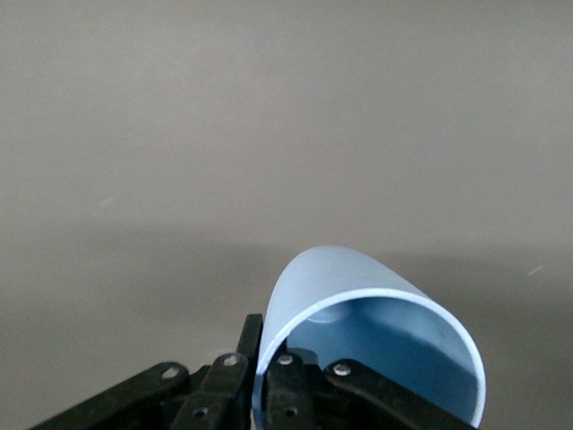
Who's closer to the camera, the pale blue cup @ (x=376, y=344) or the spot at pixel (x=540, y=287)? The pale blue cup @ (x=376, y=344).
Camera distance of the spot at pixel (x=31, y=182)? ~39.7cm.
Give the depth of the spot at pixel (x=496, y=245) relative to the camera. ~31.7cm.
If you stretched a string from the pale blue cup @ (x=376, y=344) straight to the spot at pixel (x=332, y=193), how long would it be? ~17.3cm.
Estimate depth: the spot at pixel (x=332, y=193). ~33.7cm.
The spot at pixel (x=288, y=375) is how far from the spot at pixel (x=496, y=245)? ~28.3cm.
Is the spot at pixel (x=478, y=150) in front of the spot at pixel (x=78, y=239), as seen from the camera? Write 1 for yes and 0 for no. 1
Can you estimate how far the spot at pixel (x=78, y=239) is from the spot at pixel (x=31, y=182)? ~8.5cm.
